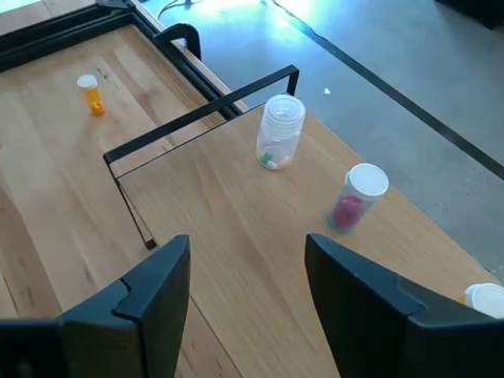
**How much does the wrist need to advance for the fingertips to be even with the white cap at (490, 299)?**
The white cap at (490, 299) is 2 inches ahead.

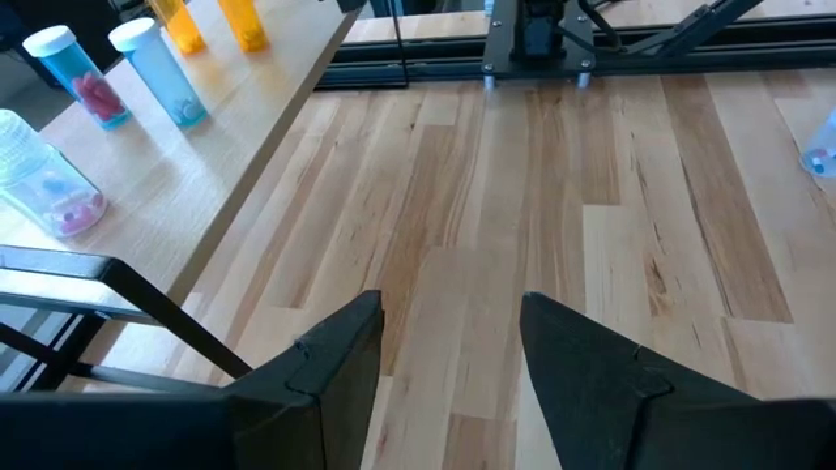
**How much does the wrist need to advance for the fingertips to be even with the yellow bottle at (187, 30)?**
The yellow bottle at (187, 30) is 11 inches ahead.

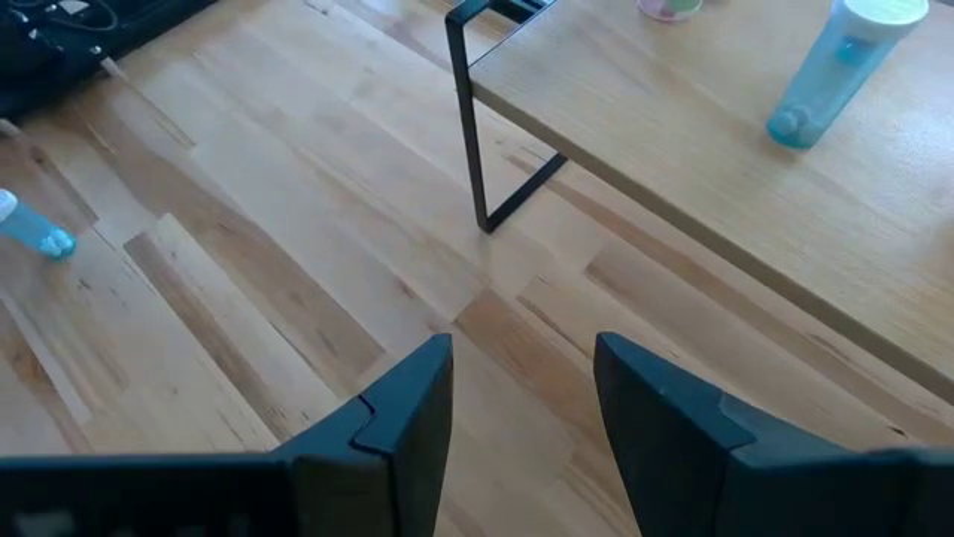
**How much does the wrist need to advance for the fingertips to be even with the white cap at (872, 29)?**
The white cap at (872, 29) is 3 inches ahead.

